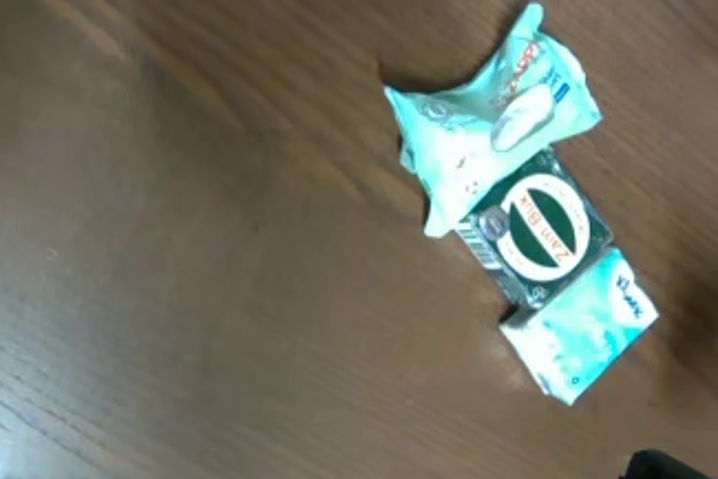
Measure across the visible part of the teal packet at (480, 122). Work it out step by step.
True span: about 10.7 cm
Edges: (407, 166), (580, 64)
Span in the image = sqrt((580 - 407)^2 + (166 - 64)^2) = 201 px
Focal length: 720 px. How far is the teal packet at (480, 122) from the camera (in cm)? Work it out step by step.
Distance = focal length * true span / span in the image = 720 * 10.7 / 201 = 38.3 cm
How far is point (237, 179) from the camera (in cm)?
36.1
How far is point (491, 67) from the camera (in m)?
0.379
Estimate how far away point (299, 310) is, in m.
0.369
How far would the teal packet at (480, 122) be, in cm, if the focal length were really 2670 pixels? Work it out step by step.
Distance = focal length * true span / span in the image = 2670 * 10.7 / 201 = 142.1 cm
